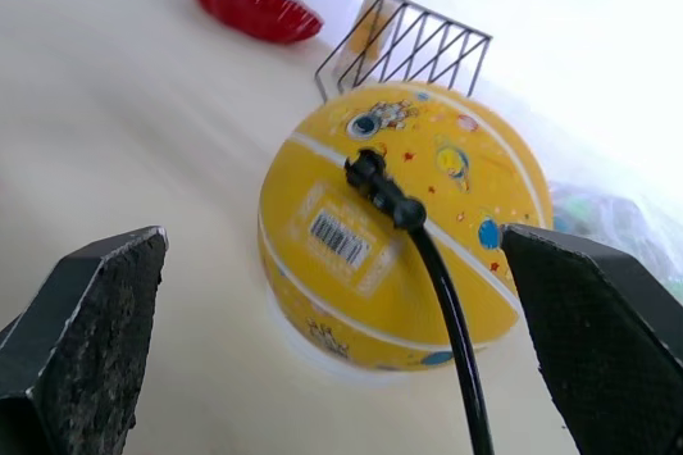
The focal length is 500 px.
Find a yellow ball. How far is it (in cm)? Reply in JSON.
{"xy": [349, 278], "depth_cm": 24.2}
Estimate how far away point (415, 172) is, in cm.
23.7
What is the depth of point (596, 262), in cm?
7.4
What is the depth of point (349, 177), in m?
0.226
